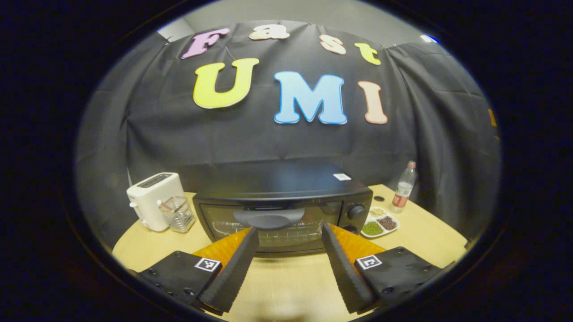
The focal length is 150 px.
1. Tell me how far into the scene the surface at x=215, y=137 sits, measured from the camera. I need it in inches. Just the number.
22.5
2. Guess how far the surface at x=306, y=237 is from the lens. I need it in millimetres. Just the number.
257
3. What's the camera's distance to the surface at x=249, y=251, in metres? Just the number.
0.106
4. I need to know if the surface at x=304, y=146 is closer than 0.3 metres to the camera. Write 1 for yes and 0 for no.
0
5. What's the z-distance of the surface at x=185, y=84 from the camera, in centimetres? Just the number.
46.2
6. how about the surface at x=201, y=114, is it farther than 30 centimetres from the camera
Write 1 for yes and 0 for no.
1
